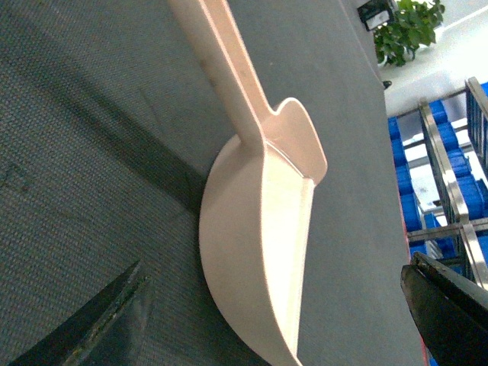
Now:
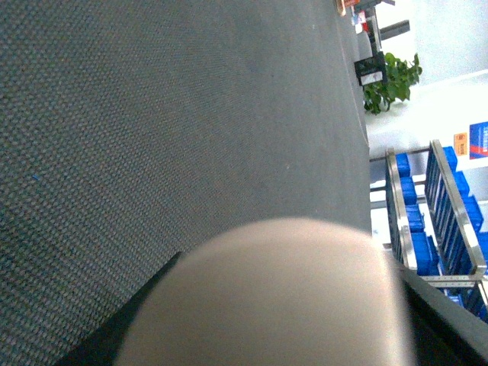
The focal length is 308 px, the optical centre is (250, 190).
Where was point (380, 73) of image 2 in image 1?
[385, 12]
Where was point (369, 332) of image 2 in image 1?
out of view
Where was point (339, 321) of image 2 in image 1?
out of view
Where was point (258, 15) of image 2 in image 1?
out of view
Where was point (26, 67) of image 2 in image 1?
out of view
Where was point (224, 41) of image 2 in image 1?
out of view
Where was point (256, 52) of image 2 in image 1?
out of view
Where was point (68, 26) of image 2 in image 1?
out of view
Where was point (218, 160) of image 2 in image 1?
hidden
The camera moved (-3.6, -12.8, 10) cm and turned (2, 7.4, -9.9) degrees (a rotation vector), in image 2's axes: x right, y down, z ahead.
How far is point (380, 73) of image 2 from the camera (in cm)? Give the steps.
Same point in image 1: (385, 12)
Lens distortion: small
With the camera's turn undone = (385, 12) rotated by (-2, -7.4, 9.9) degrees = (363, 55)
Disparity in y = 55 - 73 = -18 px
Pixels from centre = 55 - 190 = -135 px
Depth = (focal length * move down - pixels from centre * move ahead) / disparity = (308 * (-12.8) - (-135) * 10) / (-18) = (-3942.4 - (-1350)) / (-18) = -2592.4 / (-18) = 144.0 cm
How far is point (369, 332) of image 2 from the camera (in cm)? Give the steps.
Same point in image 1: out of view, so can't triangulate
Depth by eye: about 6.0 cm
